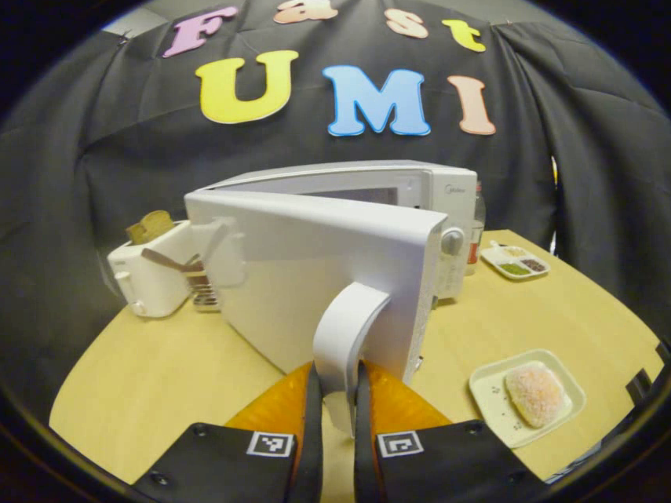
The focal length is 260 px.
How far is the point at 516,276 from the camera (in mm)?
470

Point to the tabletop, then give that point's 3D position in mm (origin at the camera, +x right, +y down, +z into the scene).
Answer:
(165, 379), at (-280, 234, 285)

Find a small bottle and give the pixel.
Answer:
[477, 218]

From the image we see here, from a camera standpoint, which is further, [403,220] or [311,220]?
[311,220]

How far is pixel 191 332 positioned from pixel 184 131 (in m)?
0.702

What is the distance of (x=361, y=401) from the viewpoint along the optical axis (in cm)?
9.3

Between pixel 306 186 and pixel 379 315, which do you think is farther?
pixel 306 186

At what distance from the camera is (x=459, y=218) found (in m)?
0.355

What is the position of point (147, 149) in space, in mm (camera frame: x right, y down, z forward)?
(-645, -400, 604)

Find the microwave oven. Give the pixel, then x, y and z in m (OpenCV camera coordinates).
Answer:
(385,187), at (0.071, -0.104, 0.338)

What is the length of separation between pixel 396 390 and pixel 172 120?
960 millimetres

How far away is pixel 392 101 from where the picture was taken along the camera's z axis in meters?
0.709

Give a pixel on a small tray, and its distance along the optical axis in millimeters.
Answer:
(490, 387), 247 millimeters

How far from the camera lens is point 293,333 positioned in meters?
0.205

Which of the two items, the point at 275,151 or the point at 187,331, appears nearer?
the point at 187,331

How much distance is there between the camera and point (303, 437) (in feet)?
0.222

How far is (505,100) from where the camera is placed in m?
0.693

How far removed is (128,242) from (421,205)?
630mm

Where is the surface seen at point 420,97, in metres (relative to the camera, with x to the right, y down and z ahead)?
(0.302, -0.634, 0.705)

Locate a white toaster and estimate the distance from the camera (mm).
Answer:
(148, 273), 404 mm

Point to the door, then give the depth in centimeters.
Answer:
(306, 277), 15.8 centimeters

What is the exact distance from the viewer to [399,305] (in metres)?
0.115

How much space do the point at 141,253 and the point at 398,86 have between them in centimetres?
94.7
